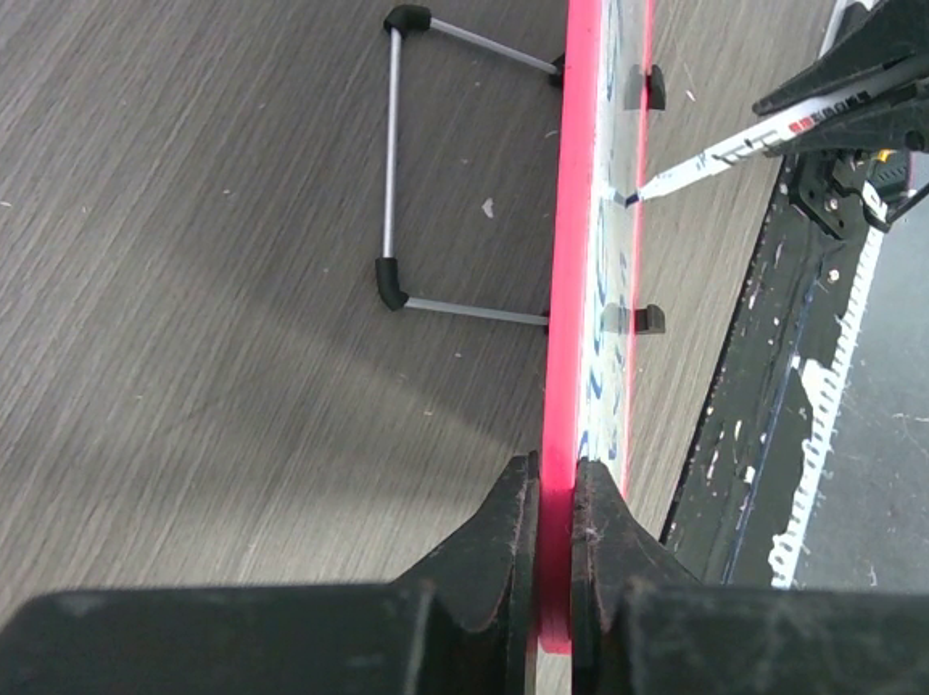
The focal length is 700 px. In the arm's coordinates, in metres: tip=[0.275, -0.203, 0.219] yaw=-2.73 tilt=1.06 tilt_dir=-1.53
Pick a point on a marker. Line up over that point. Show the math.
Marker: at (791, 121)
Going straight down, the gripper lands at: (317, 460)
Gap right in the image ≈ 0.126 m
Gap up in the image ≈ 0.125 m
Image right, in the arm's axes = (cos(yaw), sin(yaw)) = (cos(-2.73), sin(-2.73)) = (-0.916, -0.400)
Image up, in the arm's axes = (-sin(yaw), cos(yaw)) = (0.400, -0.916)
Move = gap right · image right + gap up · image up = 0.126 · (-0.916, -0.400) + 0.125 · (0.400, -0.916) = (-0.065, -0.165) m
Target = tip + move = (0.275, -0.203) + (-0.065, -0.165) = (0.210, -0.368) m
Length of the move = √((-0.065)² + (-0.165)²) = 0.177 m
Lined up already (within 0.02 m)? 0.177 ≥ 0.02, so no
